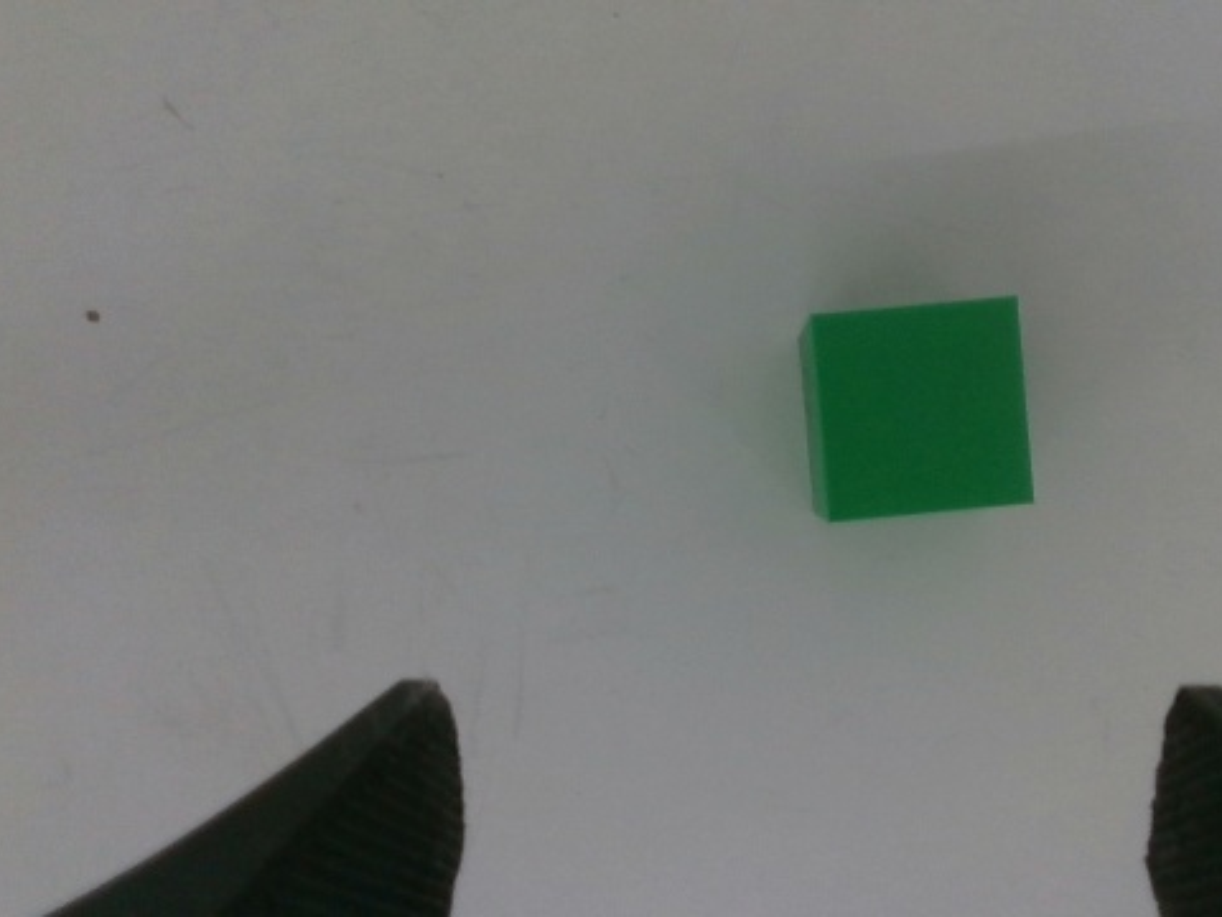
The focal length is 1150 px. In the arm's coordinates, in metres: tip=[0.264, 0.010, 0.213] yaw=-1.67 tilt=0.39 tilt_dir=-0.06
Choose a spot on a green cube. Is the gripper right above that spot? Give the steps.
Green cube: at (915, 380)
Spot straight below the gripper: (781, 600)
Offset right in the picture ≈ 0.030 m
Offset up in the picture ≈ 0.055 m
Picture right, in the arm's axes = (cos(yaw), sin(yaw)) = (cos(-1.67), sin(-1.67)) = (-0.099, -0.995)
Picture up, in the arm's axes = (-sin(yaw), cos(yaw)) = (0.995, -0.099)
Move = offset right · picture right + offset up · picture up = 0.030 · (-0.099, -0.995) + 0.055 · (0.995, -0.099) = (0.052, -0.035) m
Target = tip + move = (0.264, 0.010) + (0.052, -0.035) = (0.316, -0.025) m
Distance to move = √(0.052² + (-0.035)²) = 0.063 m
Lined up (within 0.02 m)? 0.063 ≥ 0.02, so no
